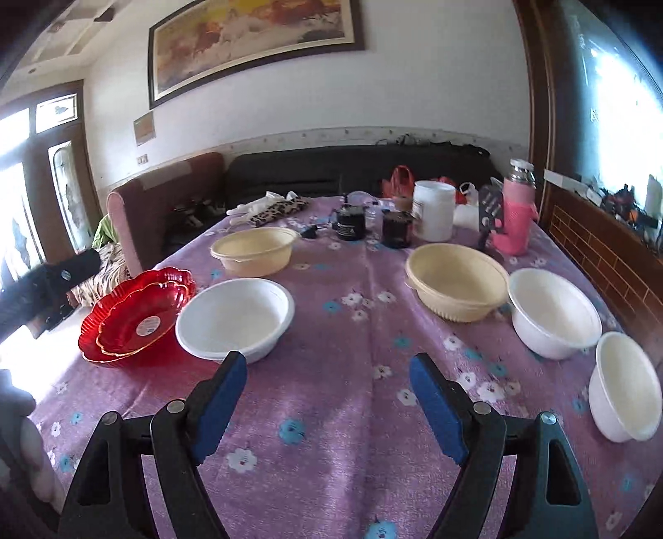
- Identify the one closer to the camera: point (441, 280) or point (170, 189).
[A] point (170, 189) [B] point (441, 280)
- B
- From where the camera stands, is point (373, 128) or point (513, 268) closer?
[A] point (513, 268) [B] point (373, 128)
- A
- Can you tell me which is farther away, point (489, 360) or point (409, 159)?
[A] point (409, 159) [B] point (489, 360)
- A
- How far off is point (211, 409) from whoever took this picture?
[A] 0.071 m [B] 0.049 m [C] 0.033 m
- A
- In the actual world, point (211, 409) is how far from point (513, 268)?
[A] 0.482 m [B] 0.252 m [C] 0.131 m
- A
